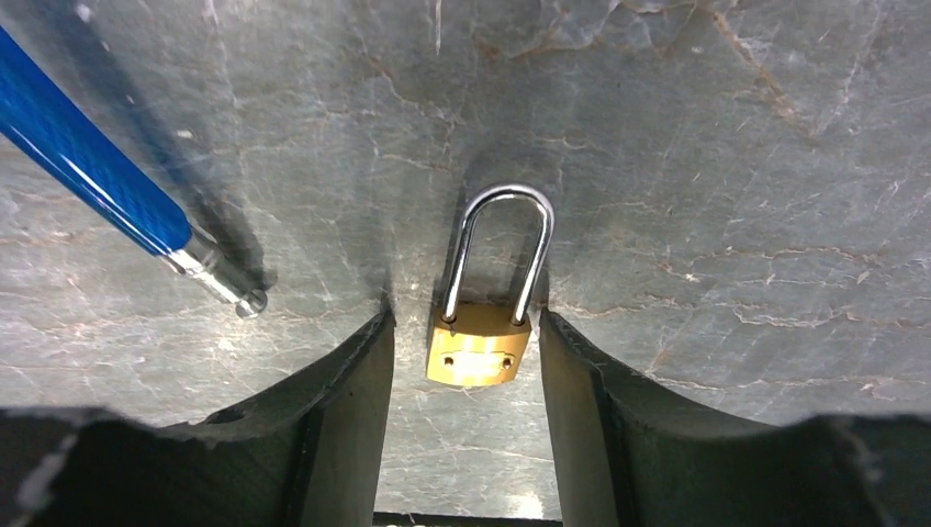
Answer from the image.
Wider than 4 centimetres? I mean the brass padlock located at (480, 337).
Answer:
no
Checking: how far is the shackle located at (505, 191) from my camera right now in centimetres? A rough figure will do. Don't use digits.
Answer:
twelve centimetres
